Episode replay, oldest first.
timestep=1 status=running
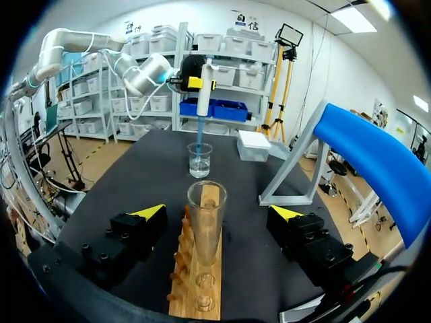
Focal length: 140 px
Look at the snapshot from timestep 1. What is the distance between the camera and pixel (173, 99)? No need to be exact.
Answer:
~65 inches.
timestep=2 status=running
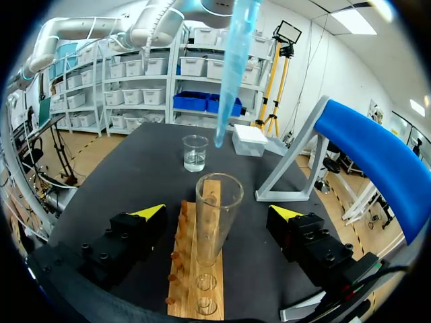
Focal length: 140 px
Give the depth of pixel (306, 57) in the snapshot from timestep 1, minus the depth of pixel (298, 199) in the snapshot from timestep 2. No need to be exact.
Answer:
50 inches.
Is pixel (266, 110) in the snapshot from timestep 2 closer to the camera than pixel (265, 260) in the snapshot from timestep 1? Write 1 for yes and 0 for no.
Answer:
0
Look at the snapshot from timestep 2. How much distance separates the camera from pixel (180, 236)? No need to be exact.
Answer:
~8 inches.
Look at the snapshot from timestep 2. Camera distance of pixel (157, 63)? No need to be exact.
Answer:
~54 inches.
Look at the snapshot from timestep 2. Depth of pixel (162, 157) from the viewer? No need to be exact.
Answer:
~16 inches.
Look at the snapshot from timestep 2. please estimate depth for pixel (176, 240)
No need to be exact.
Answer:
~8 inches.
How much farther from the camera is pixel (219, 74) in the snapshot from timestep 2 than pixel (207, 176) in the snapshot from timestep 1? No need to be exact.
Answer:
40 inches.
